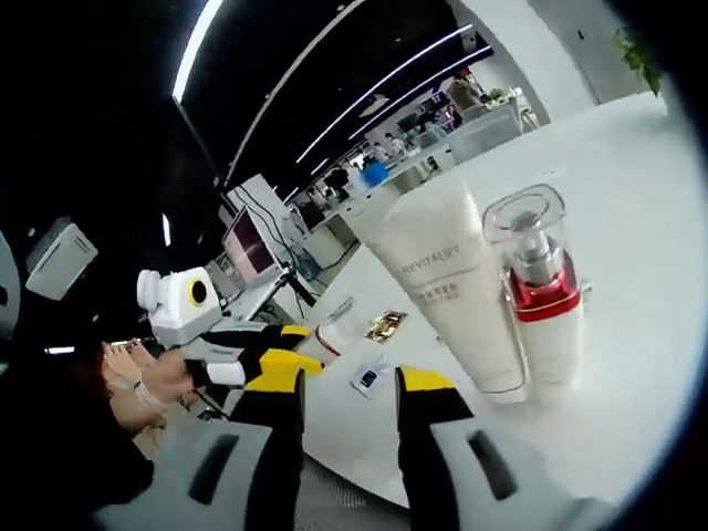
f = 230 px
The range offset of pixel (x=508, y=114) beyond pixel (x=372, y=334) is 36 centimeters.
The range offset of pixel (x=410, y=122) beyond pixel (x=195, y=95) is 250 centimeters.
The range offset of pixel (x=395, y=103) beyond pixel (x=497, y=331) is 410 centimeters.
Measured point to point, pixel (x=497, y=331) and pixel (x=372, y=334) are 29 centimeters apart.
The estimated distance from pixel (x=435, y=106) to pixel (x=195, y=95) is 418 centimeters.
Measured from the camera, pixel (x=435, y=106) is 365 centimeters away.
